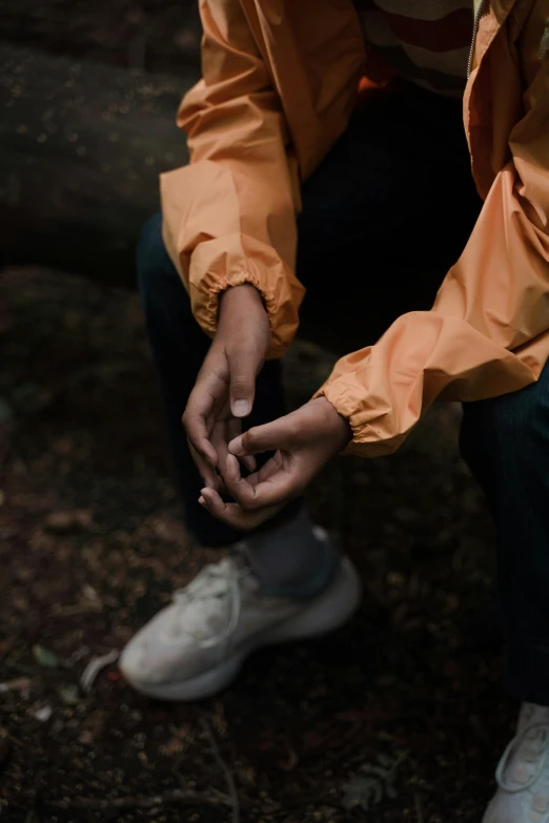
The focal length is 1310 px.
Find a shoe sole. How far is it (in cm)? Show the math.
Position in the image: (277, 634)
Opposite edges: (159, 699), (361, 588)
Size in the image = √((361 - 159)² + (699 - 588)²) = 230 px
Real size ≈ 23.1 cm
Distance from the camera = focal length · real size / size in the image = 1310 · 23.1 / 230 = 131.6 cm
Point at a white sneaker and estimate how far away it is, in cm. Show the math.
Position in the image: (227, 629)
Opposite edges: (122, 669), (358, 578)
Size in the image = √((358 - 122)² + (669 - 578)²) = 253 px
Real size ≈ 24.9 cm
Distance from the camera = focal length · real size / size in the image = 1310 · 24.9 / 253 = 128.9 cm
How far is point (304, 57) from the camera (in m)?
1.15
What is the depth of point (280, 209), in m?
1.14
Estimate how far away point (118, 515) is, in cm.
150.6
